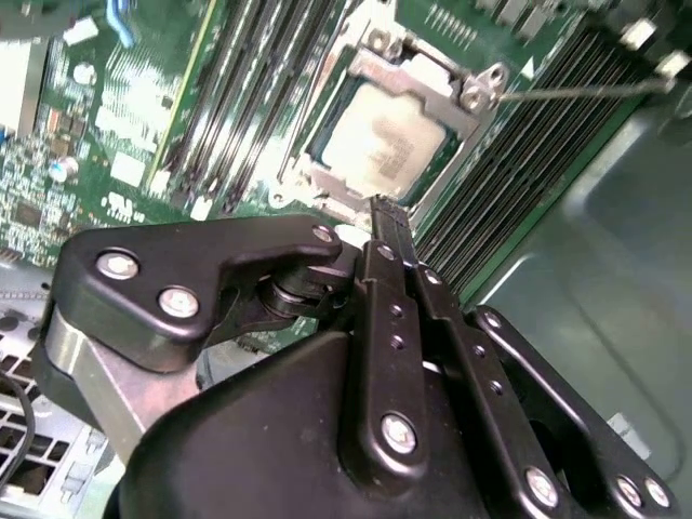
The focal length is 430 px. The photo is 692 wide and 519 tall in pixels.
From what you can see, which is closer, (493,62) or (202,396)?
(202,396)

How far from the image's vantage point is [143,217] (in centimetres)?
20.8

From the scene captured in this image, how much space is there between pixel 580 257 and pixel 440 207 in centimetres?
6.5

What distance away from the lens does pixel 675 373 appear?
13.2 cm

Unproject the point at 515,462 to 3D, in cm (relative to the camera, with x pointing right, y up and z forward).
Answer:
(2.7, -3.3, 6.8)

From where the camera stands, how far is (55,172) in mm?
190

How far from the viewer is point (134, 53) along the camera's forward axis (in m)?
0.17

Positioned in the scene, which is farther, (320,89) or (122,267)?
(320,89)

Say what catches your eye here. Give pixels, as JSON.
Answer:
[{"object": "thin lever", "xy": [584, 91]}]

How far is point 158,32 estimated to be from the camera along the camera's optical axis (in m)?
0.17

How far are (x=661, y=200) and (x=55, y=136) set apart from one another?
252 mm

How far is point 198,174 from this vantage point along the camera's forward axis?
189 mm

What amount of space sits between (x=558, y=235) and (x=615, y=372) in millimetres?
74

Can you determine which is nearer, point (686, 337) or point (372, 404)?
point (372, 404)

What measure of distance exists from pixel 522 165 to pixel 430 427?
154 mm

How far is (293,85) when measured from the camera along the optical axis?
0.18 meters

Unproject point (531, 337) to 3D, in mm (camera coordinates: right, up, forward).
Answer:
(84, -36, 191)

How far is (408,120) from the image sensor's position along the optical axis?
0.18 metres
